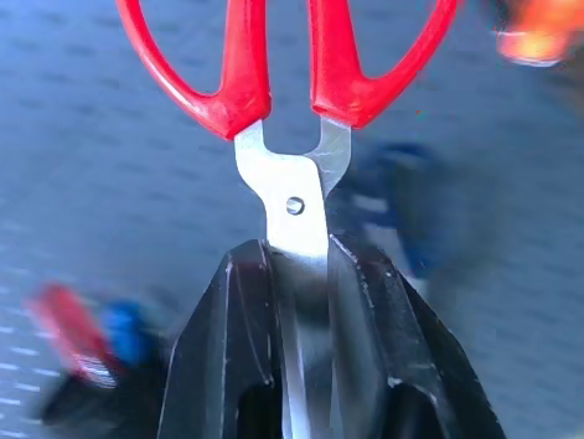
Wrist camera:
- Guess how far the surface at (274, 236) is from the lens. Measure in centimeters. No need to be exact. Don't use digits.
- Ten centimetres.
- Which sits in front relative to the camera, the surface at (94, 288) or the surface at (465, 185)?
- The surface at (465, 185).
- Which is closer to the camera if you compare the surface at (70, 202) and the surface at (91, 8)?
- The surface at (91, 8).
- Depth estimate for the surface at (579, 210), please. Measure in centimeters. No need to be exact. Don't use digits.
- Thirty centimetres.
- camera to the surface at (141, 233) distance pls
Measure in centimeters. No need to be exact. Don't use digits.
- Thirty-five centimetres.
